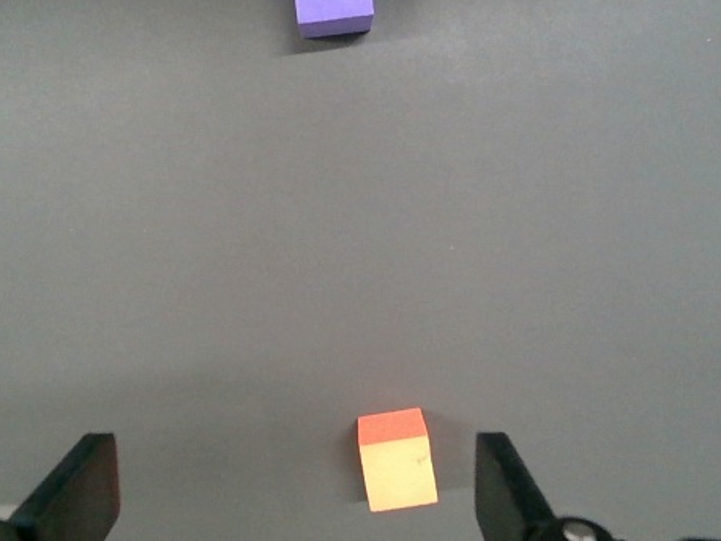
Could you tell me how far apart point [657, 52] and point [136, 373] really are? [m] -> ~0.561 metres
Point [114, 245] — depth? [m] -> ~0.559 metres
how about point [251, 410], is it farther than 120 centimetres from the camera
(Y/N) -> N
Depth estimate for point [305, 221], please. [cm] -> ~56.0 centimetres
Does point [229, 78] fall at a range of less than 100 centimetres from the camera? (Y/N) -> Y
